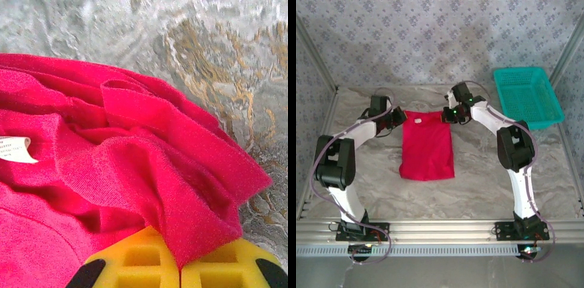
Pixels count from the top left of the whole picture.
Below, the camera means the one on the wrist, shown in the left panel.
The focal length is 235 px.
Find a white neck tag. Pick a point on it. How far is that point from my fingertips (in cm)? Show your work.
Where the fingertips would meet: at (179, 232), depth ≈ 9.3 cm
White neck tag: at (11, 149), depth ≈ 12.4 cm
Ahead = object depth − fingertip depth = 12.4 − 9.3 = 3.1 cm
Right of the fingertips ≈ -9.0 cm
Down from the fingertips ≈ -3.3 cm
Total distance = √(ahead² + right² + down²) = √(3.1² + (-9.0)² + (-3.3)²) = 10.1 cm
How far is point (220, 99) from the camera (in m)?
0.158
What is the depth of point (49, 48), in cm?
24.3
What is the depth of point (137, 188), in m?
0.076
